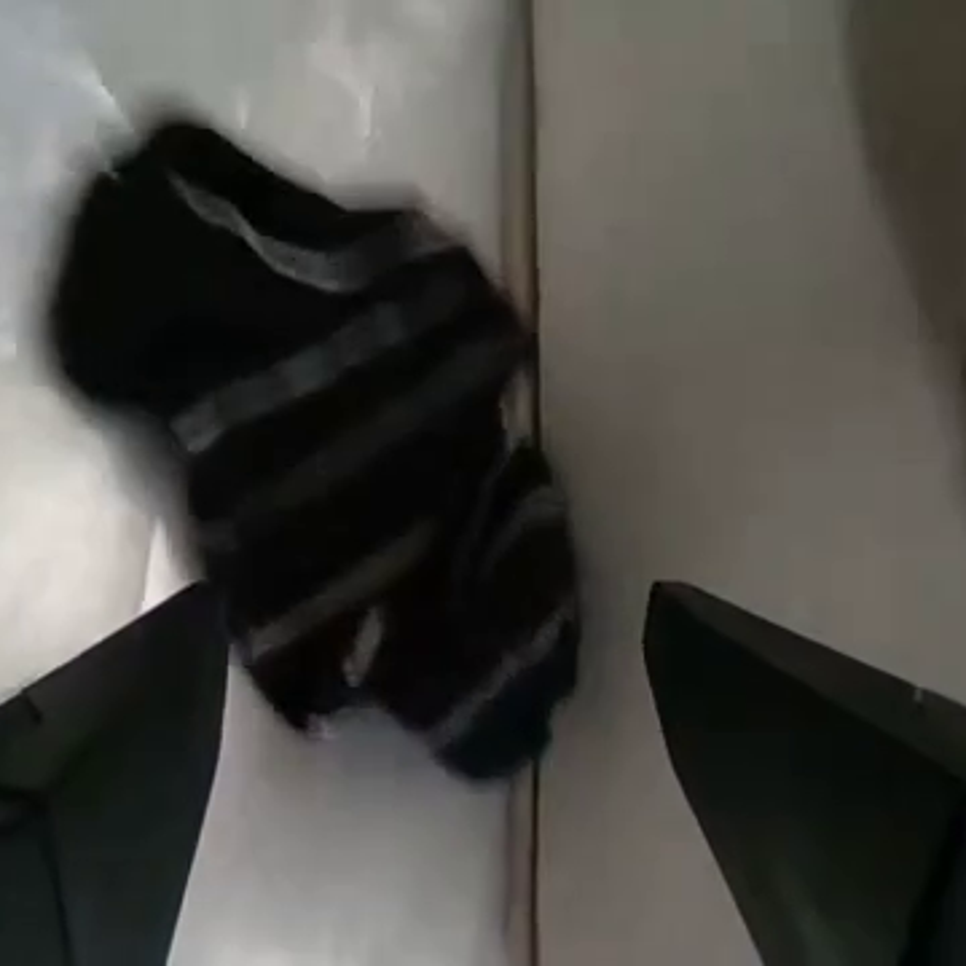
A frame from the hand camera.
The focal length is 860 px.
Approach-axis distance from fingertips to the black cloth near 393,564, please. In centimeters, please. 6.2
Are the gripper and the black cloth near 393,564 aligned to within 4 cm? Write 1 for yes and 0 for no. 1
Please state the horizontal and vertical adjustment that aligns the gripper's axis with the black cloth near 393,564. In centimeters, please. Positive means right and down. (-0.4, 2.2)
